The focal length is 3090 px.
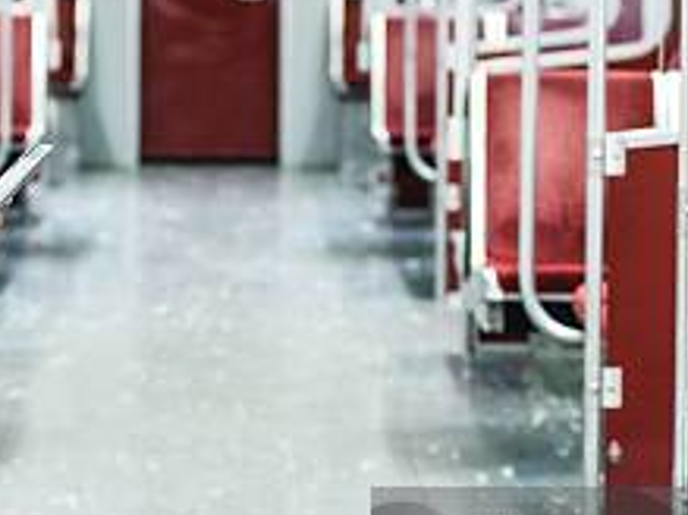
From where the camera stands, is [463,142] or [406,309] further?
[406,309]

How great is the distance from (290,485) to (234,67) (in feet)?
35.0

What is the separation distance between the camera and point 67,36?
16579 mm

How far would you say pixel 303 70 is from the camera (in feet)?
56.0

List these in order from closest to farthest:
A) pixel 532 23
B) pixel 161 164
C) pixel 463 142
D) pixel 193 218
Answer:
pixel 532 23 < pixel 463 142 < pixel 193 218 < pixel 161 164

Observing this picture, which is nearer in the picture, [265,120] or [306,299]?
[306,299]

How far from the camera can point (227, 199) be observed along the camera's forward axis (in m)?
14.7

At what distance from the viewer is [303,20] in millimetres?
17018

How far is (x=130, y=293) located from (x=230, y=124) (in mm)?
6776

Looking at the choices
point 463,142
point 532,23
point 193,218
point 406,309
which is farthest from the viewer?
point 193,218

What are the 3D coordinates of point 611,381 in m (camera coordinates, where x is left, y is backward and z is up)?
(-0.48, -5.61, -0.22)

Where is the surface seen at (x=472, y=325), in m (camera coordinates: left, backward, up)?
(-0.37, -8.90, -0.19)

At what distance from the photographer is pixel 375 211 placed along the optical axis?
1396cm

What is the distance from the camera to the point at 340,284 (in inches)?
432

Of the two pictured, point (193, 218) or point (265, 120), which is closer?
point (193, 218)

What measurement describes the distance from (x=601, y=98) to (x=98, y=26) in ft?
38.4

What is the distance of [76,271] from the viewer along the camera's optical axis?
37.1 ft

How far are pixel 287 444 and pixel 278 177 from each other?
8.95m

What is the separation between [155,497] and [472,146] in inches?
54.8

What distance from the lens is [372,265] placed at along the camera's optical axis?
11.6 metres

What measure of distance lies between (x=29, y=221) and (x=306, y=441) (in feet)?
19.9

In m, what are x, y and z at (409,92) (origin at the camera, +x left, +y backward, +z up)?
(-0.23, -10.66, 0.56)

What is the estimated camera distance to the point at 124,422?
25.2 feet
